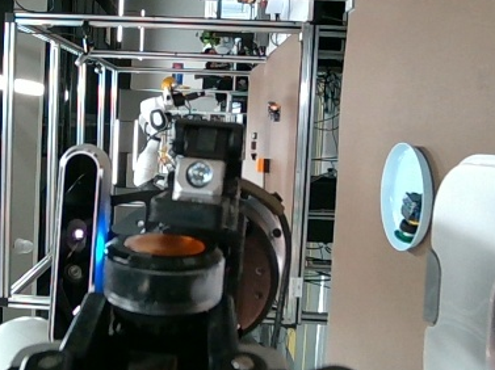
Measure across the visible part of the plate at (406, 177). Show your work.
Physical size ≈ 17.6 cm
Edges: (407, 144), (407, 249)
Apparent size = 249 - 144 = 105 px
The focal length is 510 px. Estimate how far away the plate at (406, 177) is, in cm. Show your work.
Depth = focal length · physical size / apparent size = 510 · 17.6 / 105 = 85.5 cm
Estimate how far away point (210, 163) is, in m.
0.21
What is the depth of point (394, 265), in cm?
93.2
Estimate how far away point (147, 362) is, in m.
0.13
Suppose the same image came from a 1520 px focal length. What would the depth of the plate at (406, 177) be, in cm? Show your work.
Depth = focal length · physical size / apparent size = 1520 · 17.6 / 105 = 254.8 cm
